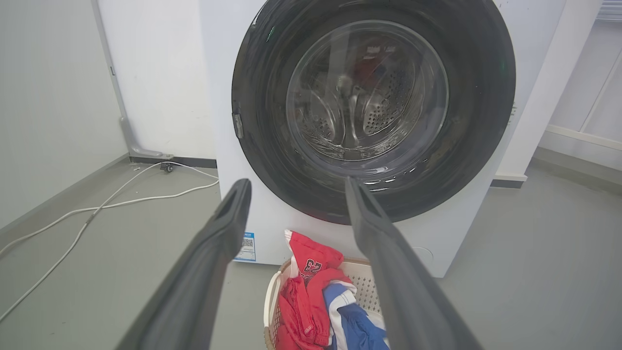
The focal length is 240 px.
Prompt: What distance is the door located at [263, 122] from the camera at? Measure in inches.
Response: 17.9

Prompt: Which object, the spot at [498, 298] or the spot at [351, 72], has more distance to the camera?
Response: spot at [498, 298]

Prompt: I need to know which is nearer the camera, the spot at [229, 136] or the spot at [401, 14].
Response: spot at [401, 14]

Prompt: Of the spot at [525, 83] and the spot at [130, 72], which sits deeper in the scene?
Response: spot at [130, 72]

